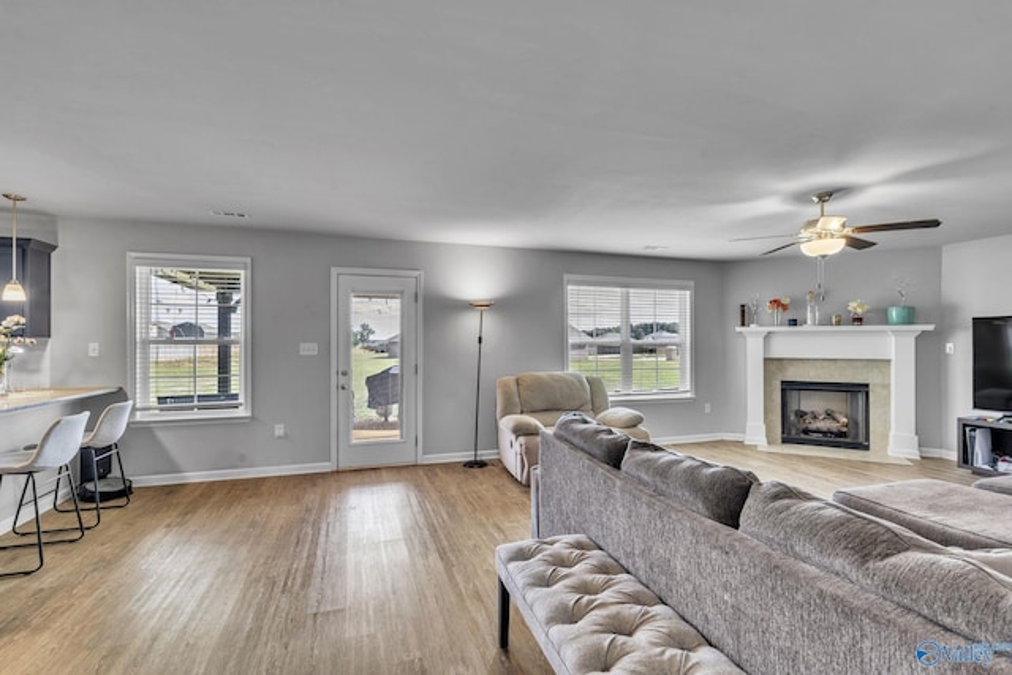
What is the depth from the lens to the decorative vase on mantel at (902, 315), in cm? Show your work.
Edges: (886, 314), (915, 314)
Actual size across the view ~ 33.3 cm
Size in pixels = 915 - 886 = 29 px
Focal length ~ 480 px
Depth = focal length * actual size / size in pixels = 480 * 33.3 / 29 = 551.2 cm
